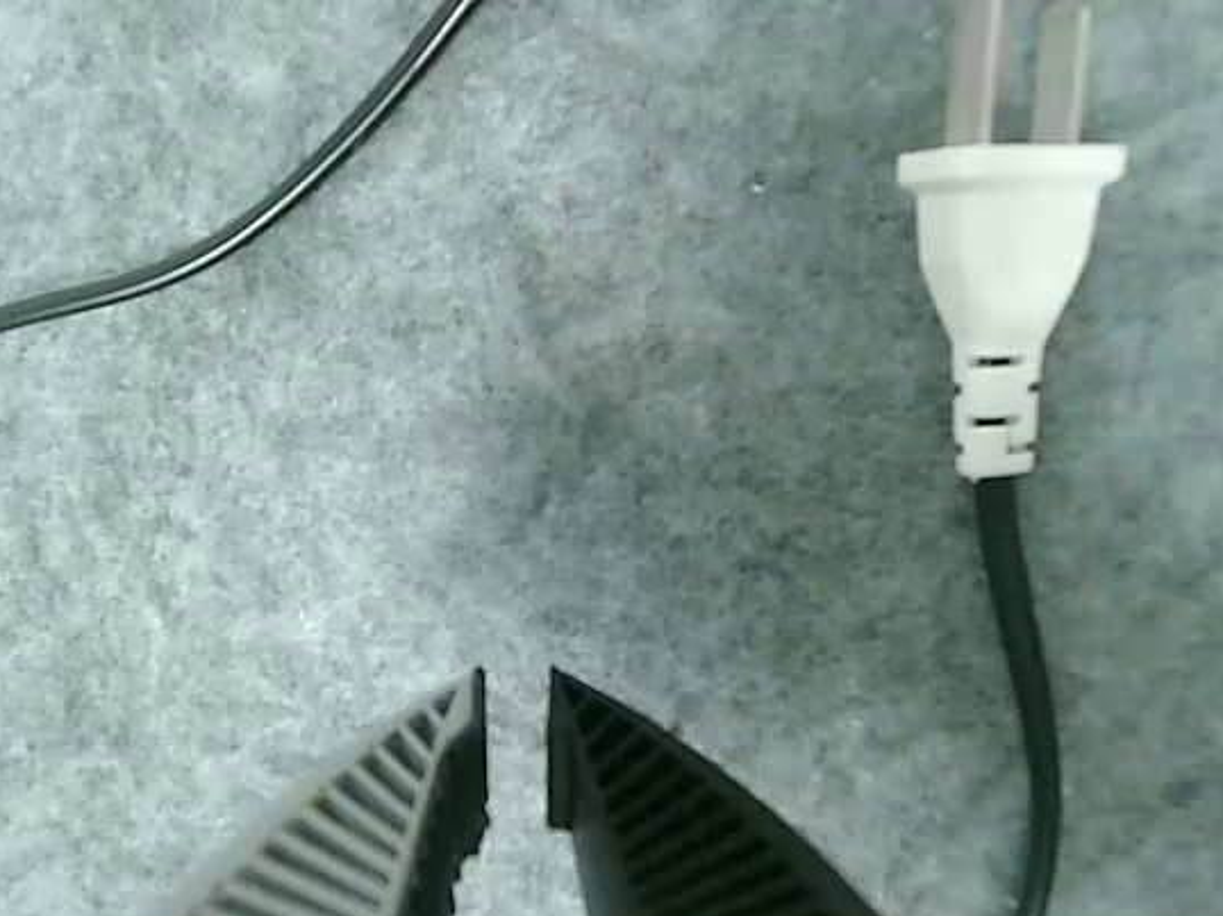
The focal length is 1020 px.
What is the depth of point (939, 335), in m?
0.132
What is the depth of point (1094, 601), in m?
0.129
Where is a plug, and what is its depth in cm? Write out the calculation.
Location: (1005, 210)
Endpoints: (918, 206), (1087, 259)
Apparent span = sqrt((1087 - 918)^2 + (259 - 206)^2) = 177 px
Real span ≈ 2.1 cm
Depth = focal length * real span / apparent span = 1020 * 2.1 / 177 = 12.1 cm
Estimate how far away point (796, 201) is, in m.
0.136
